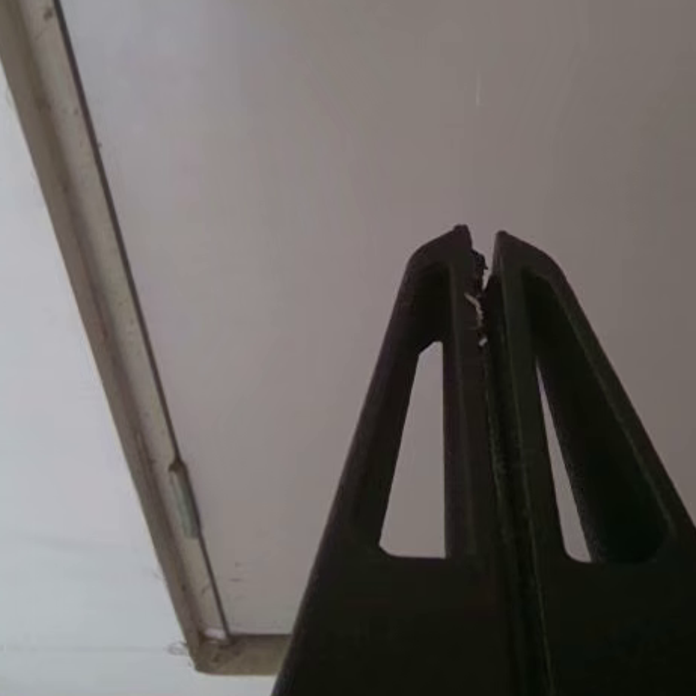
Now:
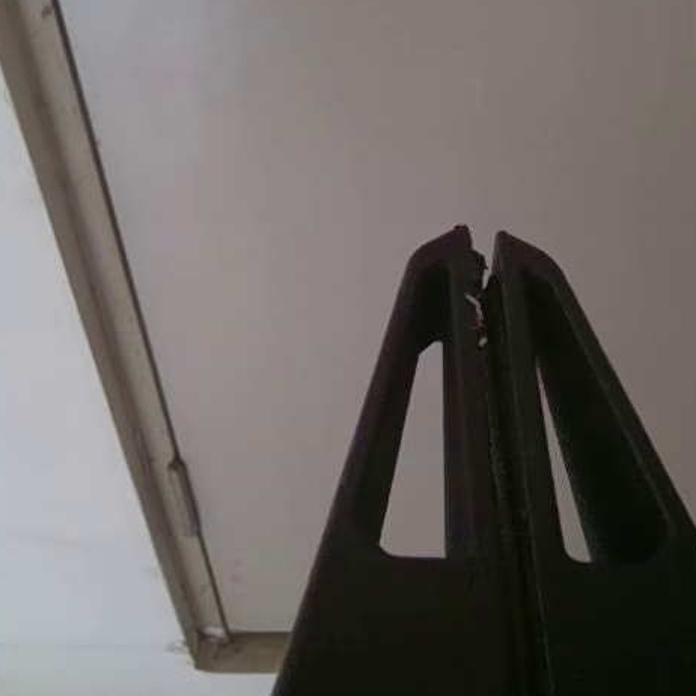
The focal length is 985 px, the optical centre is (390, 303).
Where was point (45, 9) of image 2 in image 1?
[48, 12]
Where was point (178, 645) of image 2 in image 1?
[179, 647]
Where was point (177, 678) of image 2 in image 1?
[177, 680]
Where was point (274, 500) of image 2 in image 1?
[275, 502]
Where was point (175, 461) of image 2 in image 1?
[176, 463]
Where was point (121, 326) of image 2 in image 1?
[122, 327]
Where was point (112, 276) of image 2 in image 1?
[113, 278]
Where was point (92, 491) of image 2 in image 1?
[93, 493]
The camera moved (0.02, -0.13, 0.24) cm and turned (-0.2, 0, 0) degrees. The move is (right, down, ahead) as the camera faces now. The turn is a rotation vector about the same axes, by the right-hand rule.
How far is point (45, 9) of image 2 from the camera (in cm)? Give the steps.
Match in image 1: (48, 12)
Lens distortion: small
Without the rotation = (48, 12) rotated by (0.2, 0, 0) degrees = (48, 8)
Parallax in x = 48 - 45 = 3 px, too small to triangulate
Estimated depth ≈ 61.2 cm
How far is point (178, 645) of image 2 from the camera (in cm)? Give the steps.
Match in image 1: (179, 647)
Lens distortion: small
Without the rotation = (179, 647) rotated by (0.2, 0, 0) degrees = (179, 643)
Parallax in y = 643 - 645 = -2 px, too small to triangulate
Estimated depth ≈ 106.1 cm
